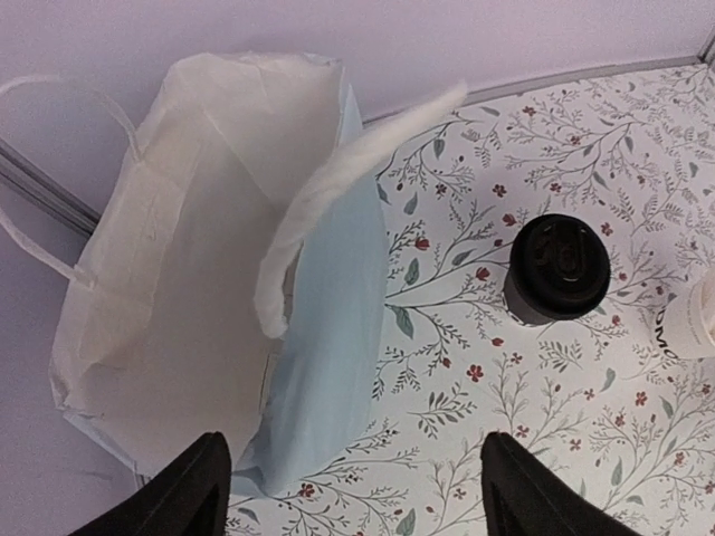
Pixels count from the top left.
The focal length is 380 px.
(1) Left of the end effector or right of it, where's the white paper cup at (682, 335)?
Solution: right
(2) How far does the white paper cup at (682, 335) lie from the point of view of this shot in cm?
Solution: 27.1
(3) How far away does the black lid at (560, 268) sit from the point where this was shot in cm?
Solution: 26.3
(4) Relative to my fingertips, how far to the side is the black lid at (560, 268) in cm?
Solution: 15.7 to the right
